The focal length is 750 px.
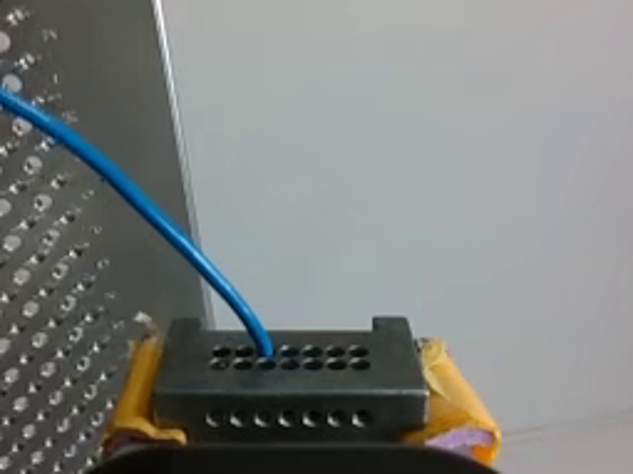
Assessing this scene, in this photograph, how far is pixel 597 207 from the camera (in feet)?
4.014

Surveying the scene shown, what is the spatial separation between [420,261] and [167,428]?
109.8cm

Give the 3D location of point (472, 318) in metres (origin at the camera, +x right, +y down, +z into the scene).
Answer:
(0.262, 0.138, 1.269)

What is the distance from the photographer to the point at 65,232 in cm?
38.6

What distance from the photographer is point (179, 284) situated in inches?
16.21

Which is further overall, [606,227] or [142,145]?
[606,227]

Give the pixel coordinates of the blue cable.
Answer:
[65,135]

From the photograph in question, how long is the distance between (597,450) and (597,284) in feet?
0.991

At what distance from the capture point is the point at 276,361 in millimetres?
117

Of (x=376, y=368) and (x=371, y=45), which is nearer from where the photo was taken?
(x=376, y=368)

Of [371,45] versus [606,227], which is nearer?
[371,45]

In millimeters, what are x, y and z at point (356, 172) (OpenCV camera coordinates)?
(56, -92, 1069)

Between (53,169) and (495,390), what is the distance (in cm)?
111.8

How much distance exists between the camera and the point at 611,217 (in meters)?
1.238

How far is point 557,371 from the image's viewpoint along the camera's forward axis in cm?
135.5

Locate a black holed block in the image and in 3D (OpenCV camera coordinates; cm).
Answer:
(294, 361), at (-0.4, 2.0, 11.8)

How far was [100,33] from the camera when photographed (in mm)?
350

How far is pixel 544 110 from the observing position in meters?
1.123

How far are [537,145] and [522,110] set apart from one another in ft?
0.214
